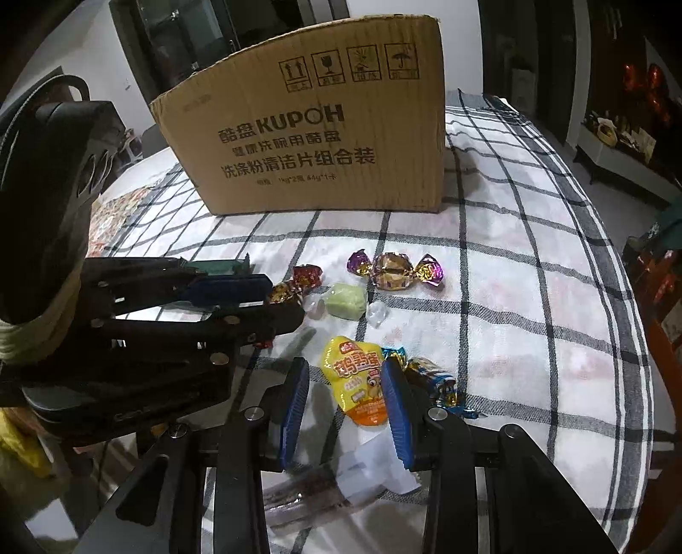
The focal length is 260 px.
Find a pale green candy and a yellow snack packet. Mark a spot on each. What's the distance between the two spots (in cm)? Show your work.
Pale green candy: pixel (346, 301), depth ≈ 15.3 cm
Yellow snack packet: pixel (351, 364), depth ≈ 12.2 cm
Difference across the image ≈ 3.0 cm
Depth difference = 15.3 − 12.2 = 3.1 cm
Total distance = √(difference across the image² + depth difference²) = √(3.0² + 3.1²) = 4.3 cm
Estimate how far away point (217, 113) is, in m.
0.145
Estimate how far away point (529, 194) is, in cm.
19.1
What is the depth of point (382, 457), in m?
0.102
